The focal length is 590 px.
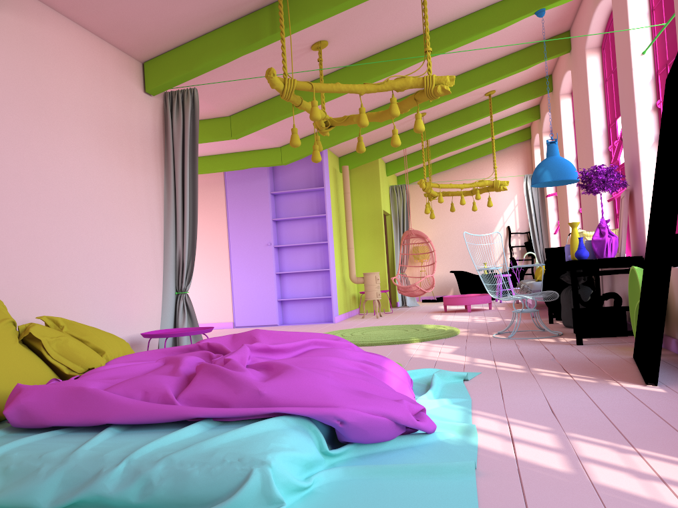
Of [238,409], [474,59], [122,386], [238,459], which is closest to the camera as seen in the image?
[238,459]

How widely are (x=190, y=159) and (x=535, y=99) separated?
8.47 meters

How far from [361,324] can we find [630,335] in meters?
4.74

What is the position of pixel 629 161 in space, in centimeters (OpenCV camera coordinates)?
(291, -92, 593)

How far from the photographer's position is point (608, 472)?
2.27m

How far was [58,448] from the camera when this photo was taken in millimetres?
2363

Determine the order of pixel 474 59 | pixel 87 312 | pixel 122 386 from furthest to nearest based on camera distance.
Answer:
1. pixel 474 59
2. pixel 87 312
3. pixel 122 386

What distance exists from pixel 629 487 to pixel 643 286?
2.98 metres

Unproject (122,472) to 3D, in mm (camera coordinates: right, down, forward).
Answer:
(-797, 805, 2174)

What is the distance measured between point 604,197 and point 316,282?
16.0 ft

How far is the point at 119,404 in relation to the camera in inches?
99.2

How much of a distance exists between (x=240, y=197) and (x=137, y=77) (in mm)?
5047

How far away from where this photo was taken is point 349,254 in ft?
35.5

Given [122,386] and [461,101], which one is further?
[461,101]

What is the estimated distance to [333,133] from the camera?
30.6 feet

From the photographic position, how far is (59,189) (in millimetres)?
4318

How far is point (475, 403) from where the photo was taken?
11.7 feet

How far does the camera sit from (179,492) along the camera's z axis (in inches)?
82.5

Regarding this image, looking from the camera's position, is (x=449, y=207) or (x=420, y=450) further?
(x=449, y=207)

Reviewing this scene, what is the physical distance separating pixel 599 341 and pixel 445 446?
12.2 feet

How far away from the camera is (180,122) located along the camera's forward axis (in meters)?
5.80

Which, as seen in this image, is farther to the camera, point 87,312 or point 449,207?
point 449,207

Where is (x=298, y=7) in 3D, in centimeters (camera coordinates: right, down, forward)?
(-35, -217, 524)
